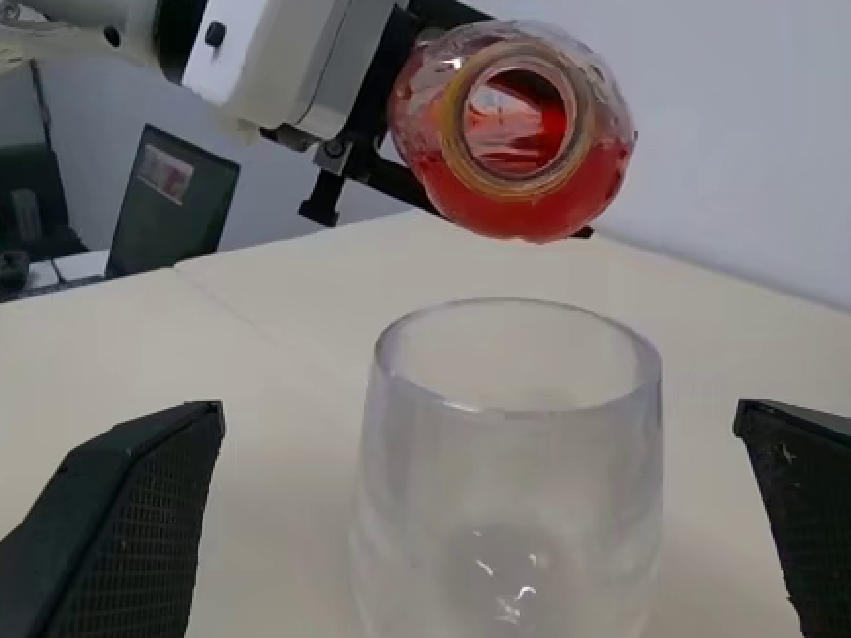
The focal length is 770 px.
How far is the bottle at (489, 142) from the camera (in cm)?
17.0
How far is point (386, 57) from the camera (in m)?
0.198
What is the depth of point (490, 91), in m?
0.162
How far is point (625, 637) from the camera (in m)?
0.163
